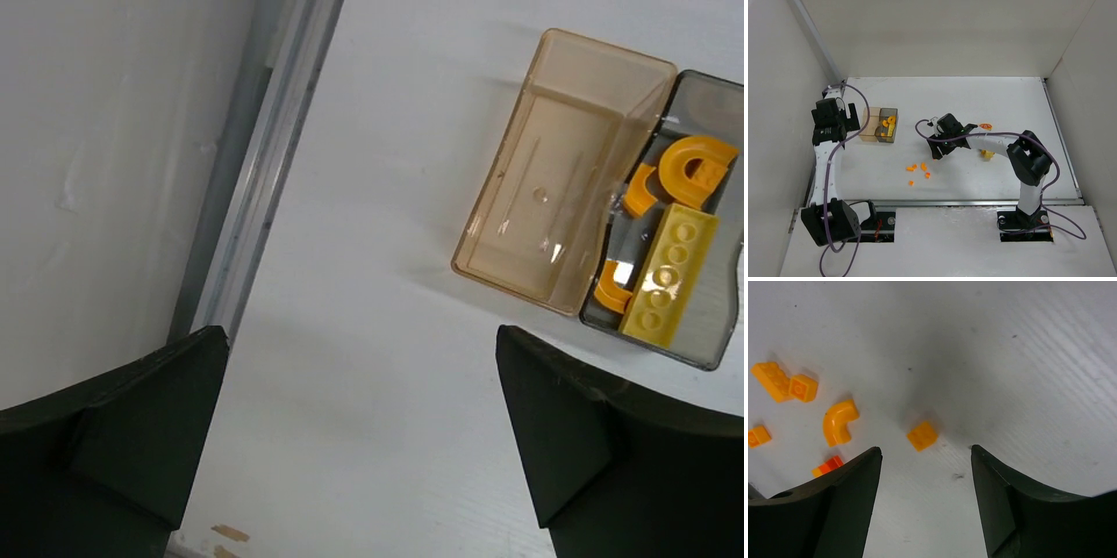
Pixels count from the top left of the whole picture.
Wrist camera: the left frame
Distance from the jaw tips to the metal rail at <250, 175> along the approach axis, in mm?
about 246 millimetres

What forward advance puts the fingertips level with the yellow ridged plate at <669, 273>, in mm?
about 115 millimetres

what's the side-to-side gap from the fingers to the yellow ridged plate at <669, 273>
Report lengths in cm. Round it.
right by 20 centimetres

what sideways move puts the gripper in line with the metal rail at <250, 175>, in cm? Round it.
left by 10 centimetres

